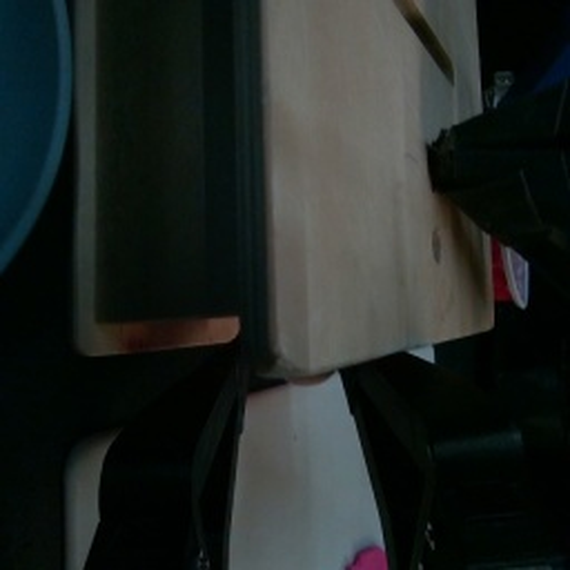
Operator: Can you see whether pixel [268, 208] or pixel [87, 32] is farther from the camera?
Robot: Pixel [87, 32]
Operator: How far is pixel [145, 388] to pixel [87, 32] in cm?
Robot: 9.4 cm
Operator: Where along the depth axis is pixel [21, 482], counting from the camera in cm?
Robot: 10.9 cm
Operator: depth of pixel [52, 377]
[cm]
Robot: 11.5 cm
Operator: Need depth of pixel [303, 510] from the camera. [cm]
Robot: 19.6 cm
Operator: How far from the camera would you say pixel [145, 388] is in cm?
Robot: 13.8 cm
